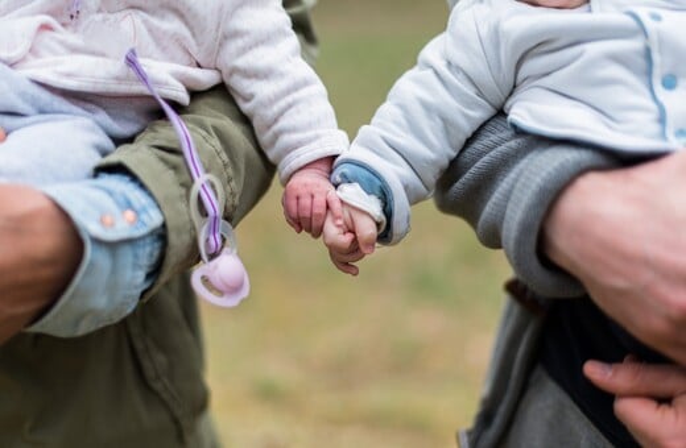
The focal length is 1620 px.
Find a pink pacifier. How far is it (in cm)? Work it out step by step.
Position in the image: (223, 265)
Edges: (202, 179), (227, 306)
Span in pixels = sqrt((227 - 202)^2 + (306 - 179)^2) = 129 px
True span: about 8.6 cm
Depth = focal length * true span / span in pixels = 1620 * 8.6 / 129 = 108.0 cm
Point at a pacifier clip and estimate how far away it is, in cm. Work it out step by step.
Position in the image: (210, 225)
Edges: (133, 49), (236, 305)
Span in pixels = sqrt((236 - 133)^2 + (305 - 49)^2) = 276 px
True span: about 18.3 cm
Depth = focal length * true span / span in pixels = 1620 * 18.3 / 276 = 107.4 cm
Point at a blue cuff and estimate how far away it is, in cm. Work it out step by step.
Position in the image: (106, 252)
Edges: (85, 332), (125, 175)
Span in pixels = sqrt((125 - 85)^2 + (332 - 175)^2) = 162 px
True span: about 10.1 cm
Depth = focal length * true span / span in pixels = 1620 * 10.1 / 162 = 101.0 cm
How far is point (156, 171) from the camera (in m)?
1.05
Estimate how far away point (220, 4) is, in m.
1.17
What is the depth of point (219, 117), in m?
1.16
